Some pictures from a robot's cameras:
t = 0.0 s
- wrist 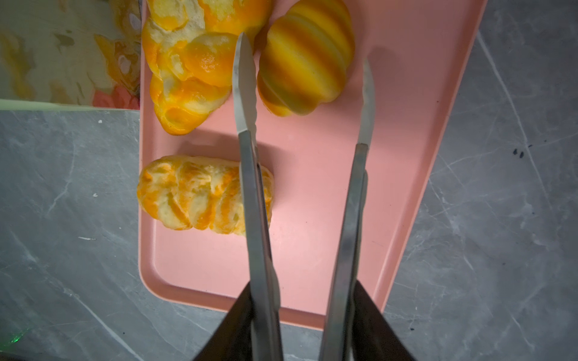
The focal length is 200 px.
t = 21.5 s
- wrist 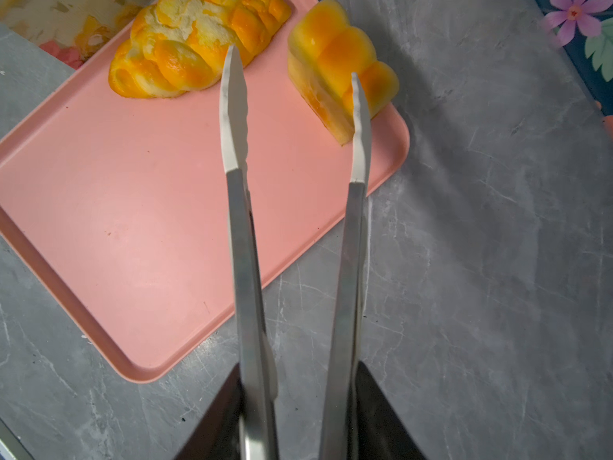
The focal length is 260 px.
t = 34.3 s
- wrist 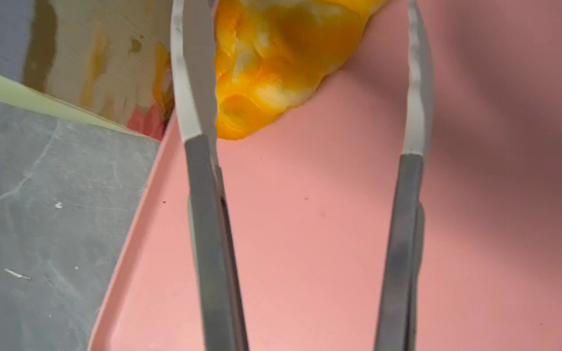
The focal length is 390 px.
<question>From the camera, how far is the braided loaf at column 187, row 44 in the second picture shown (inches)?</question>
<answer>roughly 9 inches</answer>
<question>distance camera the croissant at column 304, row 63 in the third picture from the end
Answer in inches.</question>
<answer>roughly 6 inches</answer>
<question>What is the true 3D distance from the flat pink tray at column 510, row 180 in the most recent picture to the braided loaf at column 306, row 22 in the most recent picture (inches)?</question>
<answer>roughly 6 inches</answer>
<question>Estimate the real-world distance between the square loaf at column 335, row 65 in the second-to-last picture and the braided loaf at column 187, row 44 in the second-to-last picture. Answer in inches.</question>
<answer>roughly 5 inches</answer>
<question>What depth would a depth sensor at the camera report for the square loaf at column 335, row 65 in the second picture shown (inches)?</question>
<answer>roughly 8 inches</answer>
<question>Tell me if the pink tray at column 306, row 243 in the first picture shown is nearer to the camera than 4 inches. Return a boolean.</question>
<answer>false</answer>
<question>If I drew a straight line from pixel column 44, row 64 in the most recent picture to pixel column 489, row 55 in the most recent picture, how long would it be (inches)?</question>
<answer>roughly 9 inches</answer>
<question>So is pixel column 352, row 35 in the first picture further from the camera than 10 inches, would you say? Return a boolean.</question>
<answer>false</answer>
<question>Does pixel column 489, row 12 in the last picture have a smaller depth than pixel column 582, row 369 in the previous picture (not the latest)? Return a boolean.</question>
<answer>true</answer>
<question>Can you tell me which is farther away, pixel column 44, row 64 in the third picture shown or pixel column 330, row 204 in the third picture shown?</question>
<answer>pixel column 330, row 204 in the third picture shown</answer>
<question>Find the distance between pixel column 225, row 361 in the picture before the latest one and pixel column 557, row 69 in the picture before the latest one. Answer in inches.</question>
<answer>roughly 18 inches</answer>
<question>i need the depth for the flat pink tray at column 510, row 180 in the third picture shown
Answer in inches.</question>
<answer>roughly 9 inches</answer>
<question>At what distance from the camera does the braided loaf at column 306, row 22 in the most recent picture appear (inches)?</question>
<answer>roughly 8 inches</answer>
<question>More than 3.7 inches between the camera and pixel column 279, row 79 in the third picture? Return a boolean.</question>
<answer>true</answer>
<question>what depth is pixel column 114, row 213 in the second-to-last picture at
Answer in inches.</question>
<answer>roughly 11 inches</answer>
